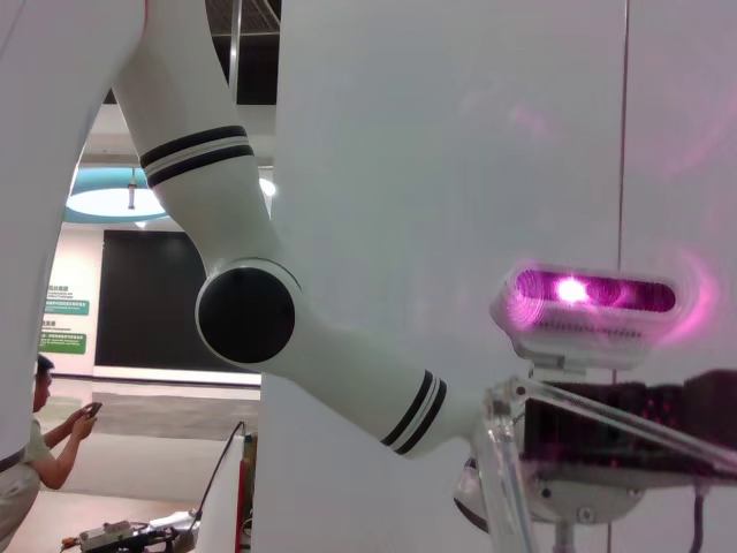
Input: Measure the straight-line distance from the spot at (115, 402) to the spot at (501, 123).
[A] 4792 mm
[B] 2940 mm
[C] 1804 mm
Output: A
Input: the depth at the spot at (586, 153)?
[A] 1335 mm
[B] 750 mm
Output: B
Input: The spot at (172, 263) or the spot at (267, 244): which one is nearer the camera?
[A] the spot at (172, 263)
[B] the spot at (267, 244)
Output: B
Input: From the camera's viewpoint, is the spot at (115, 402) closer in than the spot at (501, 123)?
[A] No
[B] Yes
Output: A
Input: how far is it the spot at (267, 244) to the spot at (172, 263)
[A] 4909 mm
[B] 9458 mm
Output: A
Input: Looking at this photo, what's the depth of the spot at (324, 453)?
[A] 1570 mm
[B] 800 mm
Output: B
